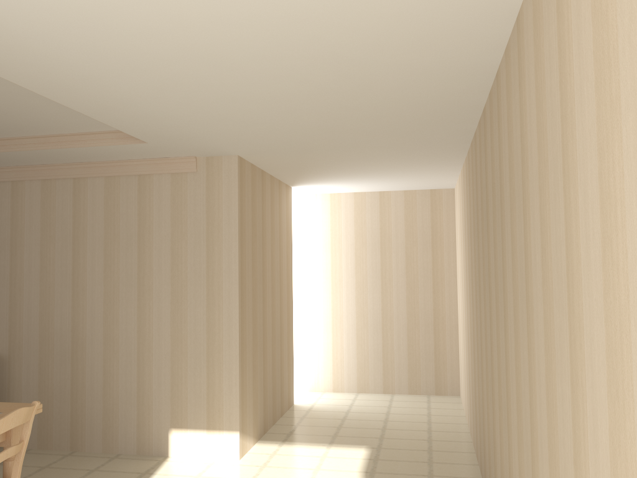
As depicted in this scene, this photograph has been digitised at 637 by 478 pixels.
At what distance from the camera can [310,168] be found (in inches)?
208

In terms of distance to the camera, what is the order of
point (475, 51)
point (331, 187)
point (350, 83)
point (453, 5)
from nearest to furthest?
point (453, 5)
point (475, 51)
point (350, 83)
point (331, 187)

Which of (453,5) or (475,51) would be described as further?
(475,51)

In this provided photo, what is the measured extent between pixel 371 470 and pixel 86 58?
11.3 ft

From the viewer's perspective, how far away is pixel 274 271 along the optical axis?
18.4 feet

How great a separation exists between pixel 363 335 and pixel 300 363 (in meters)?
0.88

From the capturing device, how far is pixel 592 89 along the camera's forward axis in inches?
47.6

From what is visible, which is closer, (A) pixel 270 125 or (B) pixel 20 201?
(A) pixel 270 125

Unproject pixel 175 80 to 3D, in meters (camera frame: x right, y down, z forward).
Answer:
(-0.72, -0.80, 2.78)

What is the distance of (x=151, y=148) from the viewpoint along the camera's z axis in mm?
4313

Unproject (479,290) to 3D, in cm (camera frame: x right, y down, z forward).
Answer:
(113, 36, 386)

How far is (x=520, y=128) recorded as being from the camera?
210 centimetres

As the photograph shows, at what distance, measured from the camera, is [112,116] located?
3.42 metres

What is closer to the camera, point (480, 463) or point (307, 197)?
point (480, 463)

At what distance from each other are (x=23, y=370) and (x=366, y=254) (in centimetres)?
390

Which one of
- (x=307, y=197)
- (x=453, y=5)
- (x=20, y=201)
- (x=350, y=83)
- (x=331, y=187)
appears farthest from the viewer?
(x=307, y=197)

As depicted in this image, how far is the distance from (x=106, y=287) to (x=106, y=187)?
2.88ft

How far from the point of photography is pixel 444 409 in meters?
5.97

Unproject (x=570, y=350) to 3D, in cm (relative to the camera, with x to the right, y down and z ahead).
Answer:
(66, 29, 145)

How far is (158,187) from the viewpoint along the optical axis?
4.73 metres

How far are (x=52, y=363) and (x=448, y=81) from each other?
13.4ft

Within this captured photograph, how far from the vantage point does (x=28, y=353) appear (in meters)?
4.88

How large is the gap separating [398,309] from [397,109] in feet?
12.6
